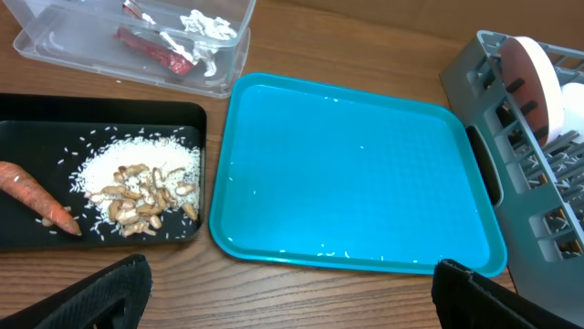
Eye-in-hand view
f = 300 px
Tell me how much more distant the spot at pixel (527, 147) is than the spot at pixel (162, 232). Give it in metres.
roughly 0.084 meters
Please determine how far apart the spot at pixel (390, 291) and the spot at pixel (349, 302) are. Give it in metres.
roughly 0.056 meters
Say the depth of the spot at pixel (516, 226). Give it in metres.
roughly 0.423 meters
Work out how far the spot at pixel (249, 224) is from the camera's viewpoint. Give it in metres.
roughly 0.372 meters
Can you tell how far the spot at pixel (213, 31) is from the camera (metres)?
roughly 0.468 meters
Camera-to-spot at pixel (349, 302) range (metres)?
roughly 0.353 meters
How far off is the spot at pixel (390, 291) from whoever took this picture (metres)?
roughly 0.370 meters
